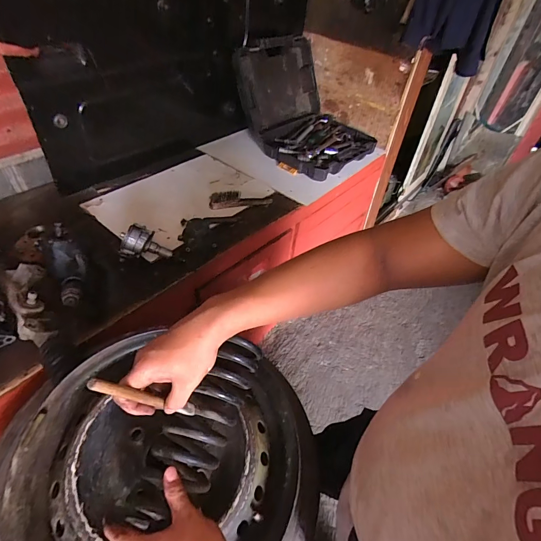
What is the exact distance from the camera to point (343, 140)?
1.390 meters

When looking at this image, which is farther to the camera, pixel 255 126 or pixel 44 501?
pixel 255 126

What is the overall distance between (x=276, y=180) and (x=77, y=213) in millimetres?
691

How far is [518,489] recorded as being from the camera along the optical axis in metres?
0.194

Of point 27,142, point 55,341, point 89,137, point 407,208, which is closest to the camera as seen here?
point 55,341

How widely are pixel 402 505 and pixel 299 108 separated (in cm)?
152.9

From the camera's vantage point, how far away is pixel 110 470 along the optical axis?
1.548ft

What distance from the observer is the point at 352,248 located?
15.03 inches

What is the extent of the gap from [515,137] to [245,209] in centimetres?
199.4

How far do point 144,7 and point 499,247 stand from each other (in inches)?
47.52

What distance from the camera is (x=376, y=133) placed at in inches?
55.70

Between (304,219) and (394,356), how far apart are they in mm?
777

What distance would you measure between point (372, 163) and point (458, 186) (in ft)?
4.360

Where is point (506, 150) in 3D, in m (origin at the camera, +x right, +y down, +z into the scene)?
(1.542, -0.781, 2.122)

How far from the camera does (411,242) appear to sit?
34.8 centimetres

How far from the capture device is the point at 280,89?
4.641ft

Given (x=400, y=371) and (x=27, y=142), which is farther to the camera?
(x=400, y=371)

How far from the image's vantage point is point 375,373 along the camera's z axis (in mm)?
1452

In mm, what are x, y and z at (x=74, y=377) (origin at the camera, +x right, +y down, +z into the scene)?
(-300, 164, 522)

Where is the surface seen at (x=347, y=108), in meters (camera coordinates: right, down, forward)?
(0.352, -0.739, 1.504)

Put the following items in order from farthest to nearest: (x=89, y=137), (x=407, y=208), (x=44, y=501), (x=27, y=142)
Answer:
(x=407, y=208) → (x=89, y=137) → (x=27, y=142) → (x=44, y=501)

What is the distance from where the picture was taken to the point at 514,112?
1.971 meters

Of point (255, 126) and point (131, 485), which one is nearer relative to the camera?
point (131, 485)
